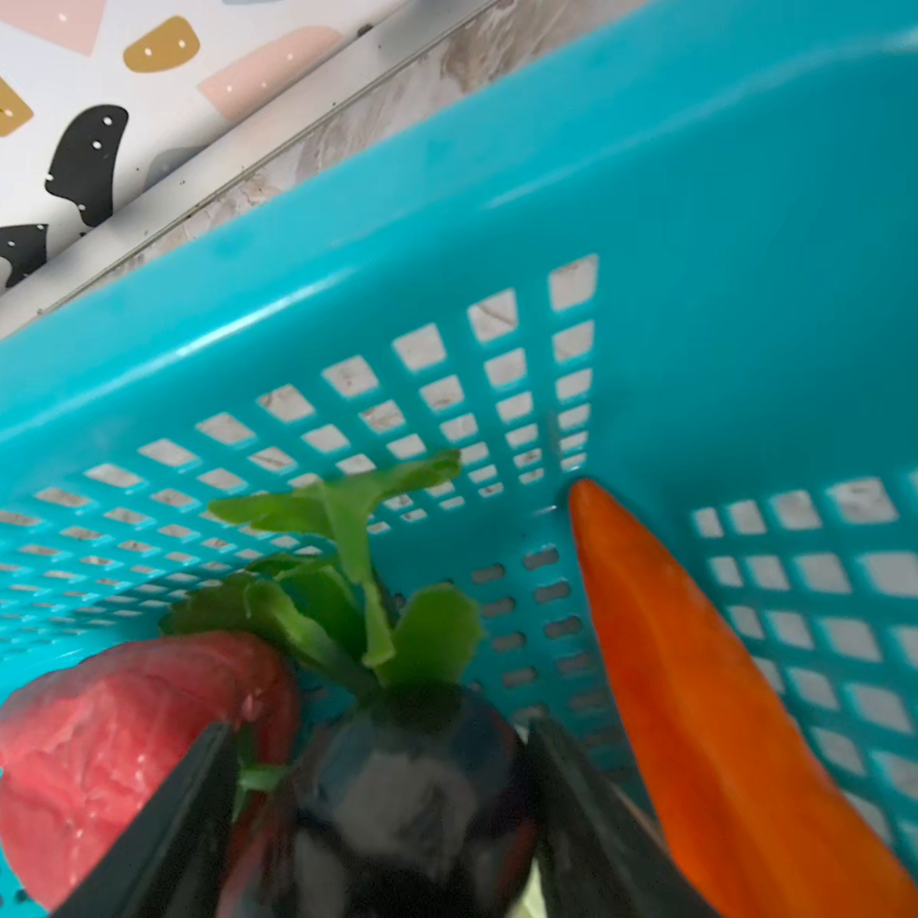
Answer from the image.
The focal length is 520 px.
If a vertical line is drawn on the image halfway between the aubergine and the carrot, is the aubergine to its right or left? left
Poking the teal basket near column 844, row 428 so it moves away from the image's vertical centre line: left or right side? left
Filling the blank in 'the carrot is to the ___ of the aubergine', which word makes it false, right or left? left
